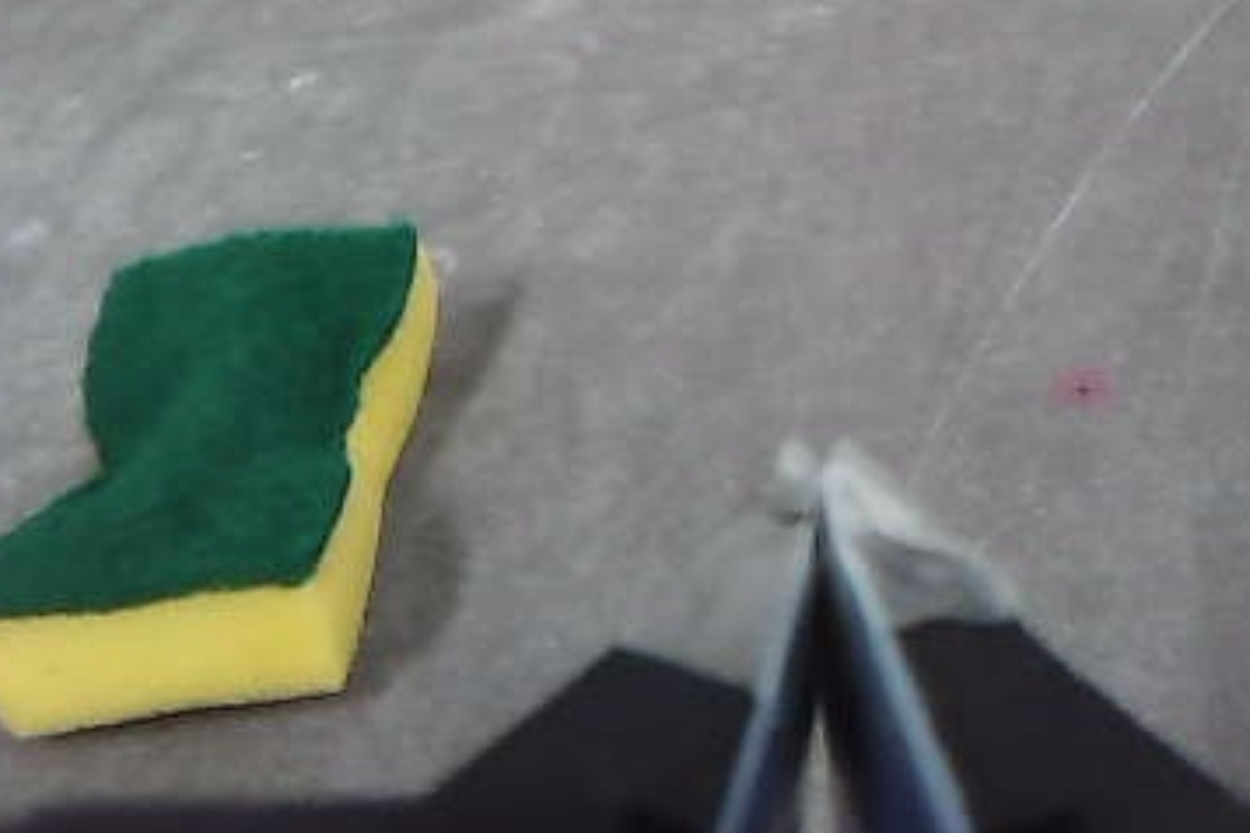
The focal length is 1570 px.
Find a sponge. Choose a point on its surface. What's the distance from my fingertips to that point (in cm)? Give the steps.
Where the fingertips would meet: pixel (820, 499), depth ~ 13.4 cm
Sponge: pixel (201, 575), depth ~ 25.2 cm
Ahead = object depth - fingertip depth = 25.2 - 13.4 = 11.8 cm
Right of the fingertips ~ -9.9 cm
Down from the fingertips ~ 3.5 cm
Total distance = sqrt(ahead**2 + right**2 + down**2) = sqrt(11.8**2 + (-9.9)**2 + 3.5**2) = 15.8 cm
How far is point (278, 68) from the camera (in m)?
0.48
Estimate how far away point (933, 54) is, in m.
0.42
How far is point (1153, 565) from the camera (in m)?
0.27
